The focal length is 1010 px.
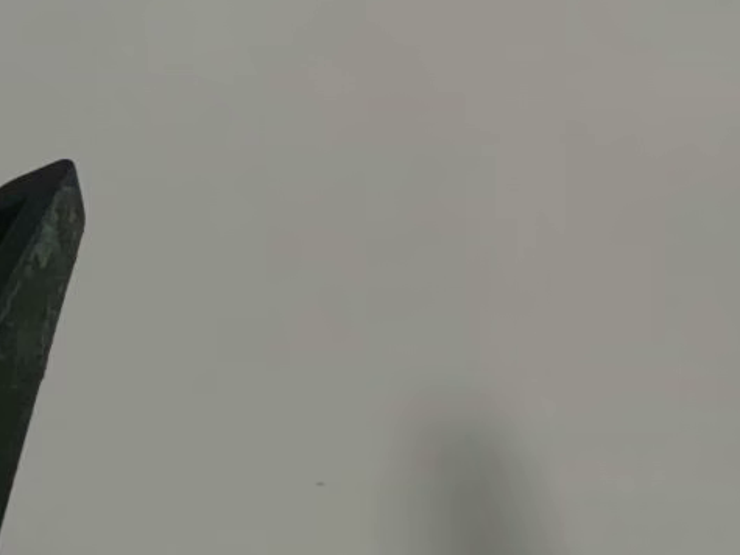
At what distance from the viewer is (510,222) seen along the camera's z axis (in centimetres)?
24.3

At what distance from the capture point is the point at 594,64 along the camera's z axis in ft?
0.924

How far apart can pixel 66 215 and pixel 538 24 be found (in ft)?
0.679

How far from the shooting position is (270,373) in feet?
0.711

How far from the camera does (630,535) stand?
0.189 metres

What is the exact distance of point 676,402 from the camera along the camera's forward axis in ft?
0.681

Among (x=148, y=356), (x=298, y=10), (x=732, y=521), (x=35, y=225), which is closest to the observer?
(x=35, y=225)

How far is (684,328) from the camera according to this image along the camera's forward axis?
220mm

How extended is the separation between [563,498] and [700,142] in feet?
0.362

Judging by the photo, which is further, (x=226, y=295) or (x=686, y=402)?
(x=226, y=295)

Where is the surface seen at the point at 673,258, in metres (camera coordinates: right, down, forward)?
(0.070, -0.005, 0.233)

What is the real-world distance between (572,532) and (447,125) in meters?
0.118

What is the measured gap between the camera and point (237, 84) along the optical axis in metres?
0.282

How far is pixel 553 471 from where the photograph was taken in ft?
0.652

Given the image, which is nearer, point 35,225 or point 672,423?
point 35,225

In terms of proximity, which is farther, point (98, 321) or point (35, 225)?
point (98, 321)

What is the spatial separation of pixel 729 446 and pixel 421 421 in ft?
0.200

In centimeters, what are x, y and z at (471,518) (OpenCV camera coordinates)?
(1.9, 4.5, 19.3)

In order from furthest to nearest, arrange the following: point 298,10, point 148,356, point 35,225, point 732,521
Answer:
point 298,10 → point 148,356 → point 732,521 → point 35,225

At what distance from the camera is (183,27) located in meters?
0.302

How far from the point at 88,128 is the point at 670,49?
6.52 inches

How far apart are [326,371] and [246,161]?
71 mm

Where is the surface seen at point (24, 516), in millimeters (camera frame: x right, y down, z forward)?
(-67, 46, 197)
